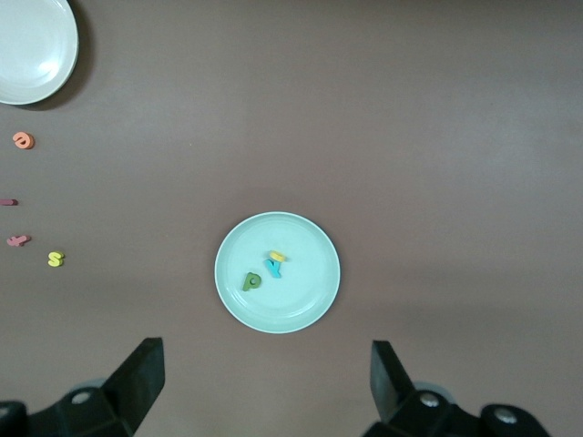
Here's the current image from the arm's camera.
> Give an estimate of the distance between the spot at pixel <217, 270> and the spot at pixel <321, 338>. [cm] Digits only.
20.8
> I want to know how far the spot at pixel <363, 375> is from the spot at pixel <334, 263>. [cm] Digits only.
21.0
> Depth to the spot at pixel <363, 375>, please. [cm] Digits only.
60.0
